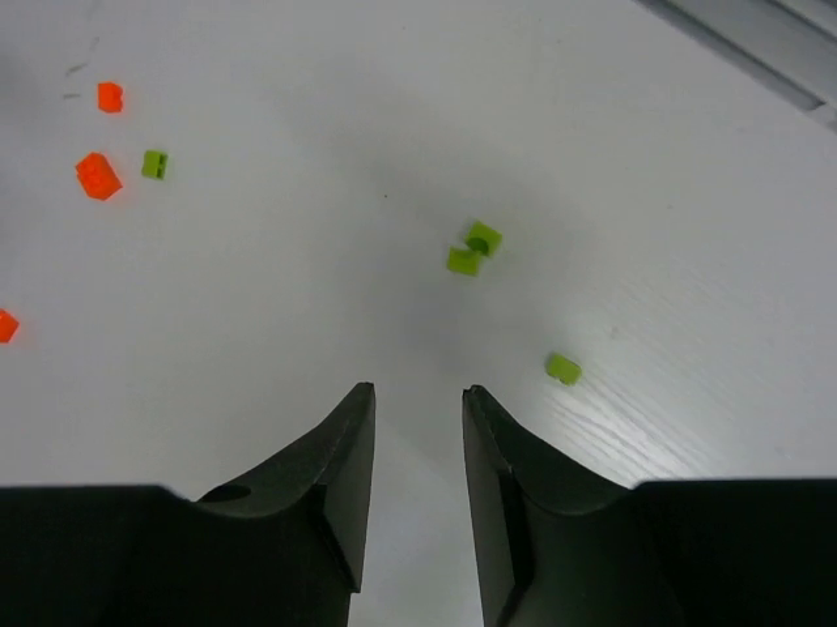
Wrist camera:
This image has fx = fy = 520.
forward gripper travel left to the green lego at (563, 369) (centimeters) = 7.6
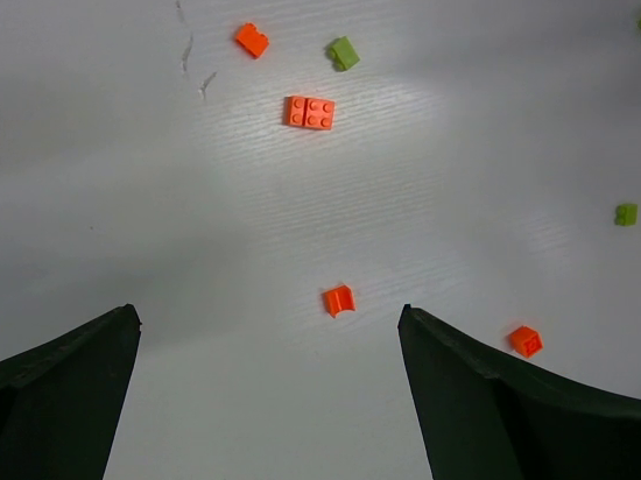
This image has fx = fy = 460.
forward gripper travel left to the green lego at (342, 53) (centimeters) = 17.1
